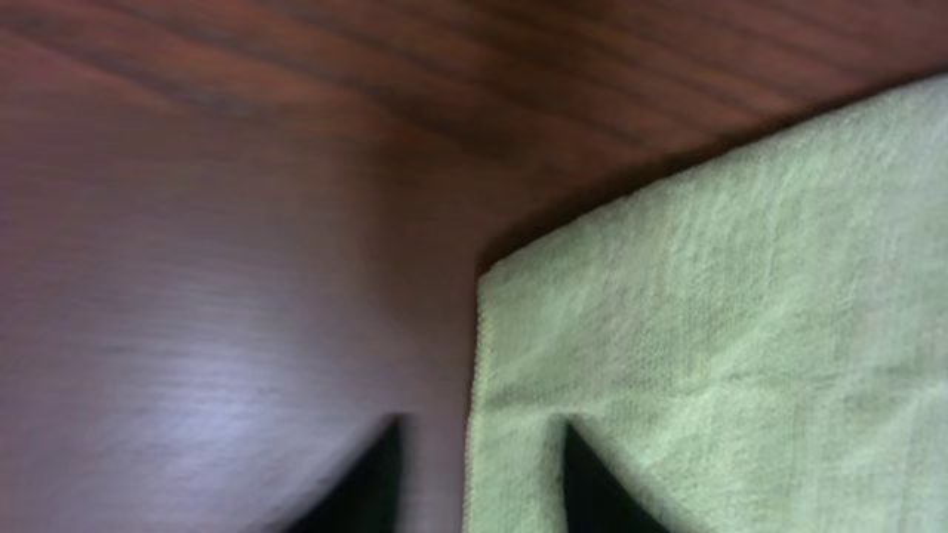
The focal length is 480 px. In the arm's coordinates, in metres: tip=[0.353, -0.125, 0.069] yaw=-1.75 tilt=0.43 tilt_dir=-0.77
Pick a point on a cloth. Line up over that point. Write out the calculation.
Cloth: pixel (716, 323)
Going straight down, the gripper lands at: (420, 339)
Offset right in the image ≈ 0.120 m
Offset up in the image ≈ 0.001 m
Image right, in the arm's axes = (cos(yaw), sin(yaw)) = (cos(-1.75), sin(-1.75)) = (-0.178, -0.984)
Image up, in the arm's axes = (-sin(yaw), cos(yaw)) = (0.984, -0.178)
Move = offset right × image right + offset up × image up = 0.120 × (-0.178, -0.984) + 0.001 × (0.984, -0.178) = (-0.020, -0.118) m
New position = tip + move = (0.353, -0.125) + (-0.020, -0.118) = (0.333, -0.243) m
Distance to move = √((-0.020)² + (-0.118)²) = 0.120 m
Already lined up (within 0.02 m)? 0.120 ≥ 0.02, so no
